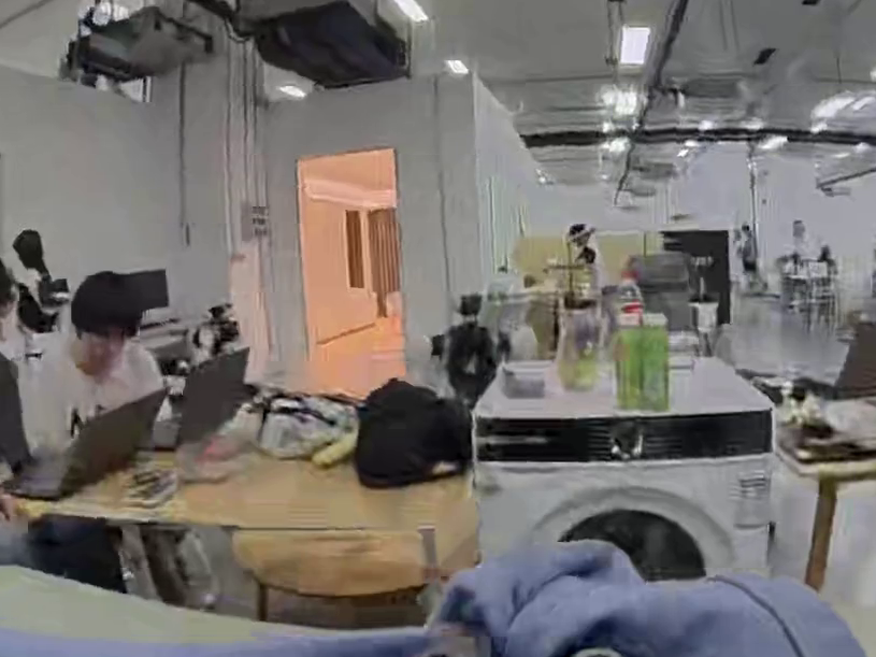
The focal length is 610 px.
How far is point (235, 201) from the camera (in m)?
5.65
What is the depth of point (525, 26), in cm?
775.2
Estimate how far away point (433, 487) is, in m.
1.10
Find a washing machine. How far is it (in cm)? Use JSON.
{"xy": [671, 484], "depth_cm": 112.3}
